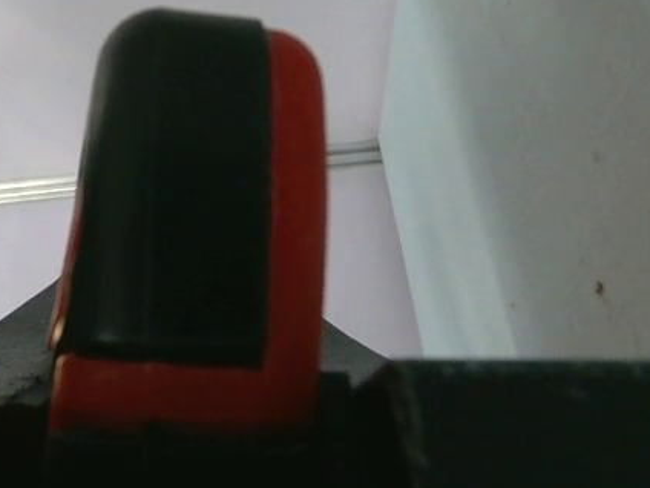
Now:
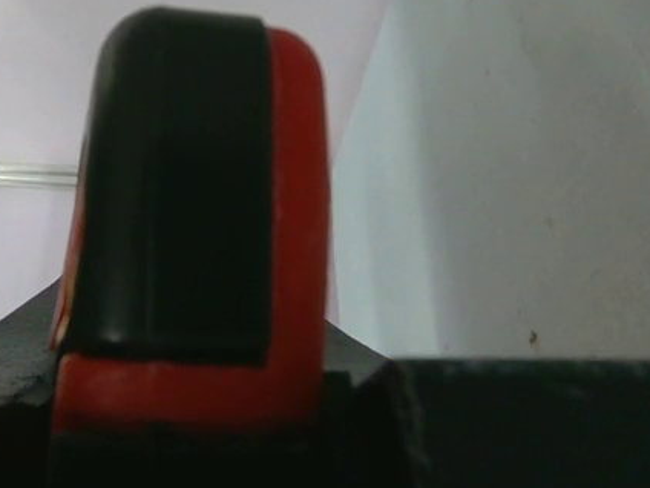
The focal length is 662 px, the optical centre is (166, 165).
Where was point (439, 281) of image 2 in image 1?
[496, 235]
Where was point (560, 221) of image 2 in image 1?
[607, 155]
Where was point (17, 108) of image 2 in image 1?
[48, 120]
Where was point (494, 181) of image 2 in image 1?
[534, 119]
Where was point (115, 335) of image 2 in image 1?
on the gripper
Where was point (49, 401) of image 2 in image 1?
on the gripper
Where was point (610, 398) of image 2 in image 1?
on the gripper
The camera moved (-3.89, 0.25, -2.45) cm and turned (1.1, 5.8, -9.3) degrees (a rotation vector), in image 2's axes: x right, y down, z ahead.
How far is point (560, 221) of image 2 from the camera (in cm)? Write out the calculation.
In image 1: (607, 155)
Lens distortion: small
With the camera's turn undone = (607, 155) rotated by (-1.1, -5.8, 9.3) degrees = (512, 230)
Parallax in x = 512 - 560 = -48 px
Pixels from centre = 512 - 166 = 346 px
Depth = (focal length * move right - pixels from centre * move ahead) / parallax = (662 * (-3.89) - 346 * (-2.45)) / (-48) = (-2575.18 - (-847.7)) / (-48) = -1727.48 / (-48) = 36.0 cm
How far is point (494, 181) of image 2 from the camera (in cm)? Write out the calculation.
In image 1: (534, 119)
Lens distortion: small
With the camera's turn undone = (534, 119) rotated by (-1.1, -5.8, 9.3) degrees = (452, 185)
Parallax in x = 452 - 494 = -42 px
Pixels from centre = 452 - 166 = 286 px
Depth = (focal length * move right - pixels from centre * move ahead) / parallax = (662 * (-3.89) - 286 * (-2.45)) / (-42) = (-2575.18 - (-700.7)) / (-42) = -1874.48 / (-42) = 44.6 cm
